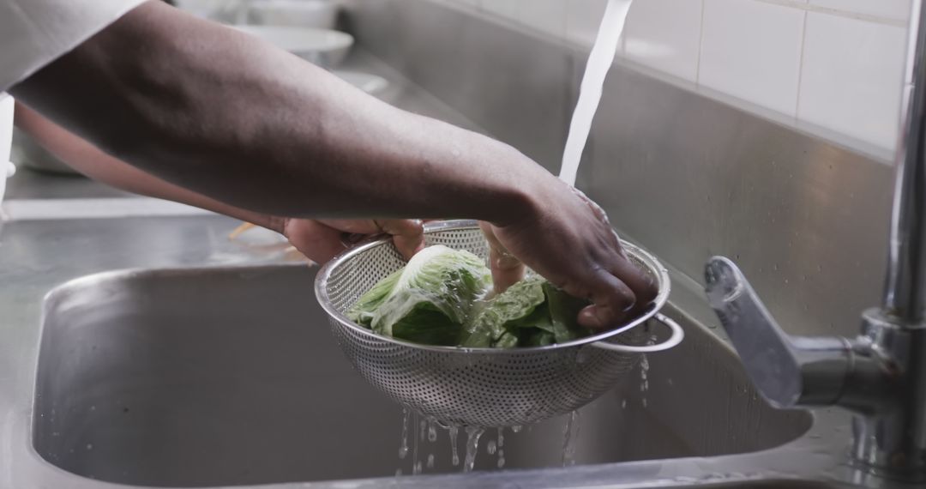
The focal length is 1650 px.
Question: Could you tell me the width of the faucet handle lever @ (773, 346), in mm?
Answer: Approx. 32 mm

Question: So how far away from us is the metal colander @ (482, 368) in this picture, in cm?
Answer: Approx. 106.9 cm

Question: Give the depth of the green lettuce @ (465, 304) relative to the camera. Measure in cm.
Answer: Approx. 116.9 cm

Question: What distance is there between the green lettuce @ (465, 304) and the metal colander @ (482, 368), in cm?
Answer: Approx. 10.6 cm

